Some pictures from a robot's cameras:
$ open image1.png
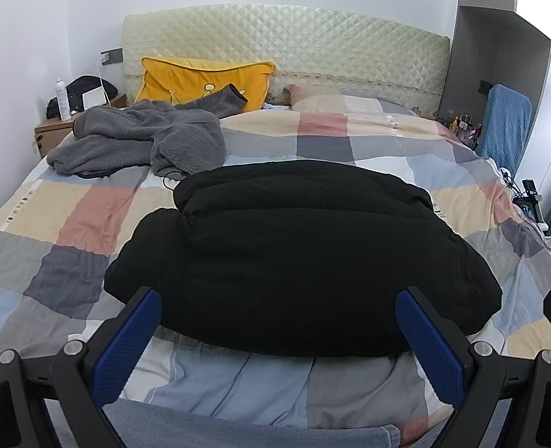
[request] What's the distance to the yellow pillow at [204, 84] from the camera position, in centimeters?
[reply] 109.8
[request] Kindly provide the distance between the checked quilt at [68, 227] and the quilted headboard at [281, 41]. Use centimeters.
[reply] 117.3
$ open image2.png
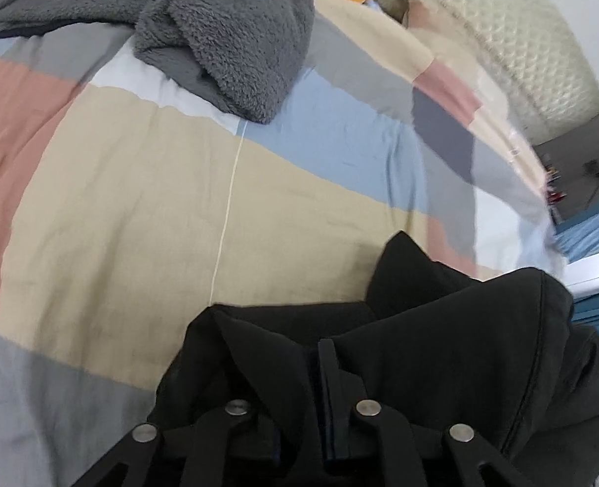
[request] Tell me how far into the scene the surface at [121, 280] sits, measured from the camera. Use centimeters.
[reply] 18.3
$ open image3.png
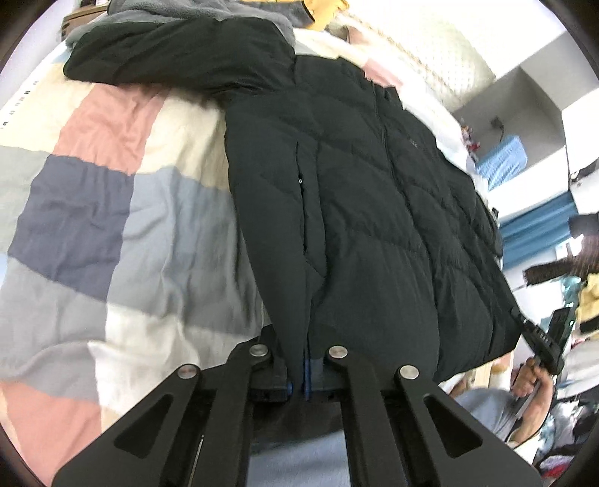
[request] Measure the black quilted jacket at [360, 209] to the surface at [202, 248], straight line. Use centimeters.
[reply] 17.9
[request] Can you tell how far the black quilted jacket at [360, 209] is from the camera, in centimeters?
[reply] 25.8
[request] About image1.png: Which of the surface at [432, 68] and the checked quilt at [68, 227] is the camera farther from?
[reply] surface at [432, 68]
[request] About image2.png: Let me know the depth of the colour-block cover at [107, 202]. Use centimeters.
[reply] 19.3
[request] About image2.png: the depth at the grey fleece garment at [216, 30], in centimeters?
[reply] 23.5
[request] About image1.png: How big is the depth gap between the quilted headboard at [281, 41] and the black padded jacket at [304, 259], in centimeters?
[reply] 81.4
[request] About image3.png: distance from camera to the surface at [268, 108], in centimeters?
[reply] 29.0
